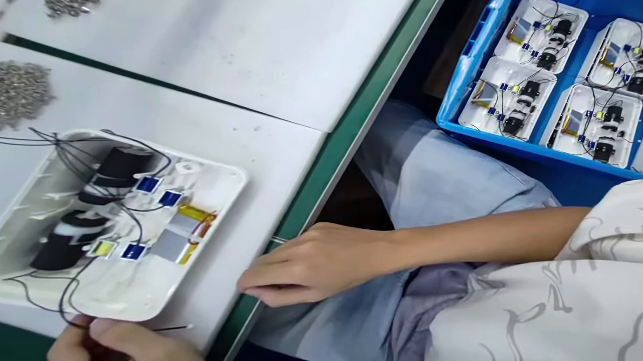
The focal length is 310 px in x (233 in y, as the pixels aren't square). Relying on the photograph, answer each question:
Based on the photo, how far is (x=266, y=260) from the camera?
1.099 feet

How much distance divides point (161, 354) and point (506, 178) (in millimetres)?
414

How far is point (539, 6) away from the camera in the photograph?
0.432 meters

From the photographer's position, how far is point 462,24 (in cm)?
57.7

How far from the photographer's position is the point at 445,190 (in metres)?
0.425

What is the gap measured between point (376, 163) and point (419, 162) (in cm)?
8.6

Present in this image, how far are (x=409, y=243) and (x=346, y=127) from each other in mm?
172

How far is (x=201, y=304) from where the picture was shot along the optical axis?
0.392m

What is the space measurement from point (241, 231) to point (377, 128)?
0.255 meters

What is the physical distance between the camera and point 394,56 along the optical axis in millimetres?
311

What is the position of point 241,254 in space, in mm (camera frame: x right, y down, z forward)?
(-65, 89, 378)

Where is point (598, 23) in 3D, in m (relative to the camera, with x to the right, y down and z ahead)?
(0.485, -0.388, 0.397)

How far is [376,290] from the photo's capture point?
49.5 cm

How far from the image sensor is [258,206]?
366 mm

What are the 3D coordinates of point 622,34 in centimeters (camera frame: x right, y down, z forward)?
(51.7, -34.8, 37.4)

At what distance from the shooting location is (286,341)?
560 millimetres
